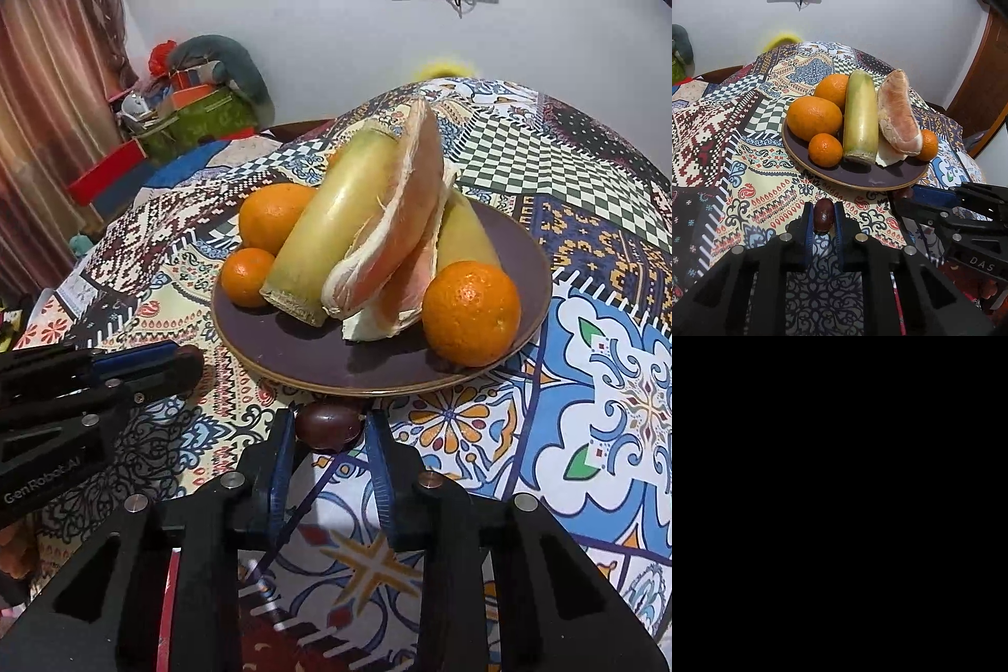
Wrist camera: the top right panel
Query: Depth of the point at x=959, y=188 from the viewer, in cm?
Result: I'd say 13.5 cm.
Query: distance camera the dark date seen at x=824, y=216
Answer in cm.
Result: 12.1 cm.
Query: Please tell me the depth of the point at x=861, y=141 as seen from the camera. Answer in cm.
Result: Roughly 14.5 cm from the viewpoint.
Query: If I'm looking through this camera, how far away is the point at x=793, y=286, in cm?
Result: It's 8.9 cm away.
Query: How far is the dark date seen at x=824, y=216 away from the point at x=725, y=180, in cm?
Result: About 9.6 cm, straight-line.
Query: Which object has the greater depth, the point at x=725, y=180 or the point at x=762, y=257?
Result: The point at x=725, y=180 is the farther one.
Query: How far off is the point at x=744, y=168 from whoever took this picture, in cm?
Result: 13.0 cm.
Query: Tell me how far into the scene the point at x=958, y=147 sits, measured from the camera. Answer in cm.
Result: That's 29.0 cm.
